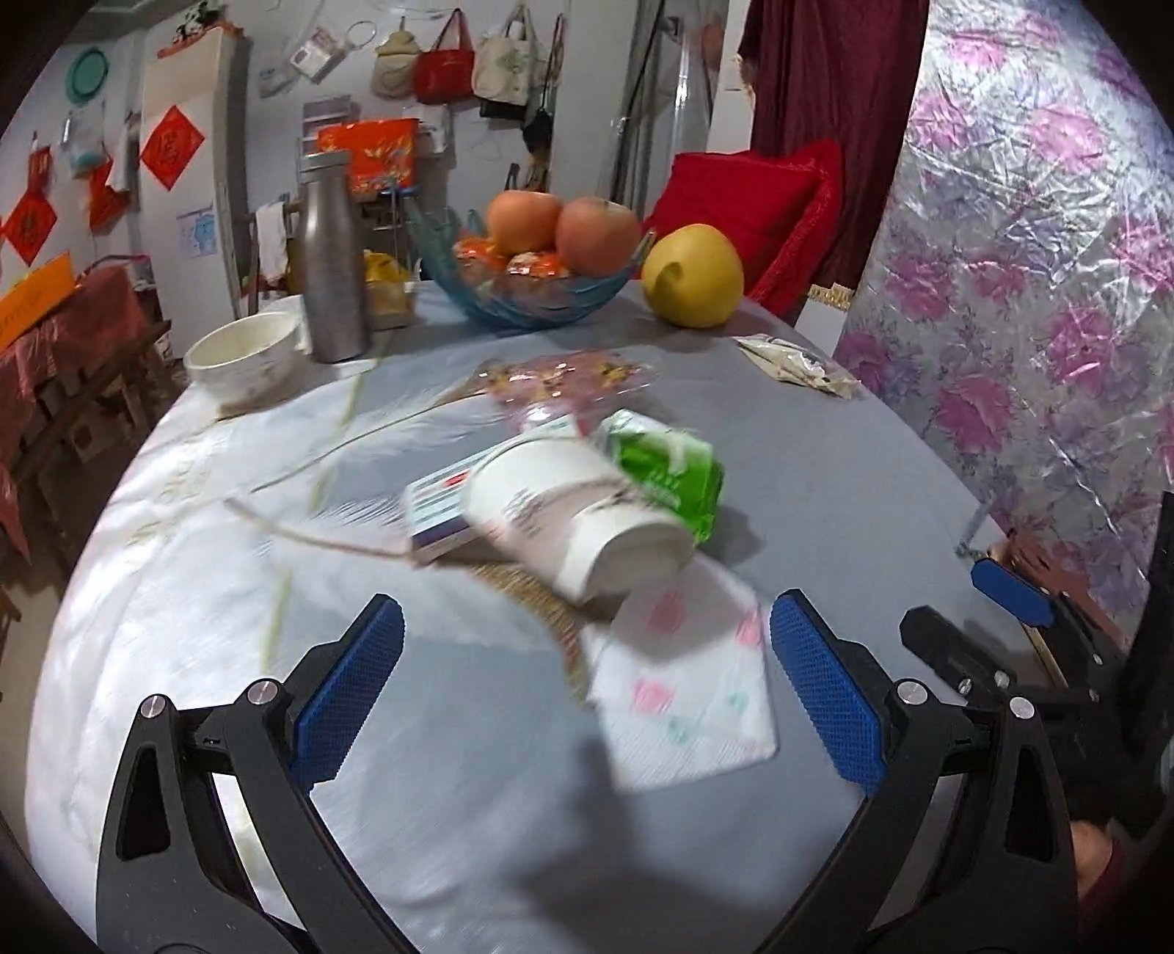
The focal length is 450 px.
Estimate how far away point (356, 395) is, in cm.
34.3
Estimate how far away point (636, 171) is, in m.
1.901
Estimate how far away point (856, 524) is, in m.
0.301
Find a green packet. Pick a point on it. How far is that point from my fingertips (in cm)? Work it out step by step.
Where the fingertips would meet: at (587, 590), depth ~ 13.1 cm
Green packet: at (674, 465), depth ~ 23.3 cm
Ahead = object depth - fingertip depth = 23.3 - 13.1 = 10.2 cm
Right of the fingertips ~ 4.5 cm
Down from the fingertips ~ -3.8 cm
Straight-line distance = sqrt(ahead**2 + right**2 + down**2) = sqrt(10.2**2 + 4.5**2 + (-3.8)**2) = 11.8 cm
